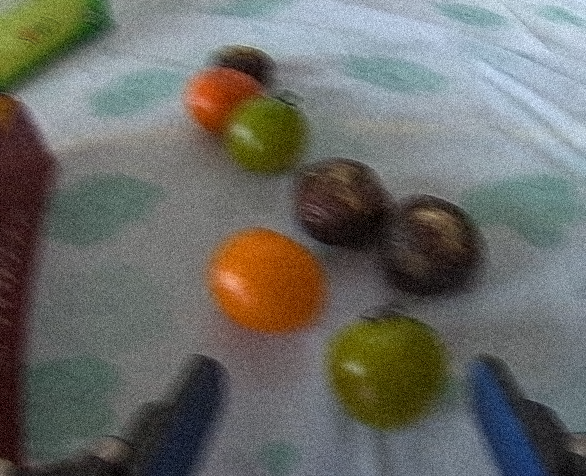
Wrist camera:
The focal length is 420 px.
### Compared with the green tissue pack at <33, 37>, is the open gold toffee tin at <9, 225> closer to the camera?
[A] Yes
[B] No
A

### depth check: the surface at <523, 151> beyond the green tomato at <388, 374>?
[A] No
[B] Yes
B

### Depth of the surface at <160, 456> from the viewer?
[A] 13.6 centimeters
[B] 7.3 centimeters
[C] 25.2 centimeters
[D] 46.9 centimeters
B

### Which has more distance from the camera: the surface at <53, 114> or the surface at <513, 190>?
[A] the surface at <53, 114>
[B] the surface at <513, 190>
A

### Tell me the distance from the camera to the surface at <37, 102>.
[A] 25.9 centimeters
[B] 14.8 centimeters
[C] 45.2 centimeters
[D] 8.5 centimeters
A

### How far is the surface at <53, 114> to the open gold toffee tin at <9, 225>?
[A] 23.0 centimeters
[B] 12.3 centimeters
B

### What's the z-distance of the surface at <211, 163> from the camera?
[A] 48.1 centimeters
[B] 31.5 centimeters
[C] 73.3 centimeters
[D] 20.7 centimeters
D

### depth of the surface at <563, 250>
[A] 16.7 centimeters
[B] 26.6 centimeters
A

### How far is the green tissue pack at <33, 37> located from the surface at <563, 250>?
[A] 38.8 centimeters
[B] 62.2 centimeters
A

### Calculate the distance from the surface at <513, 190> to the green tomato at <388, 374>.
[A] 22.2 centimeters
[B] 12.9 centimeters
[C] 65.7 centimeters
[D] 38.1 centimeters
B

